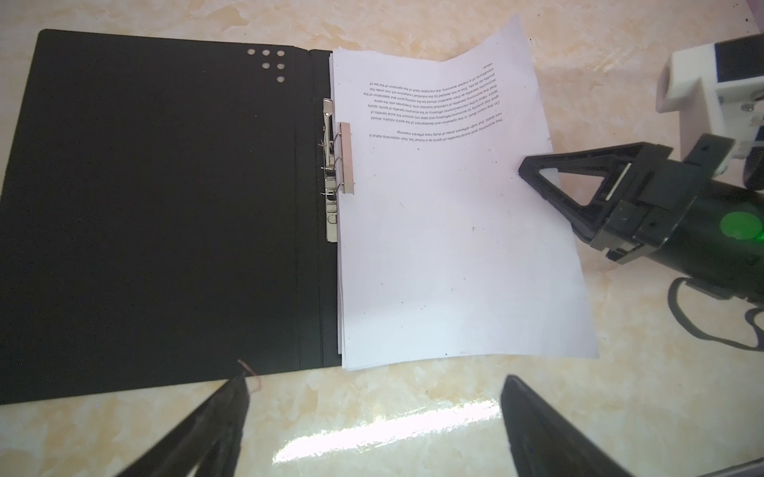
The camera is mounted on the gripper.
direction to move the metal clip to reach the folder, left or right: left
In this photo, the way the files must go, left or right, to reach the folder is left.
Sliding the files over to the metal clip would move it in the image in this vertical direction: up.
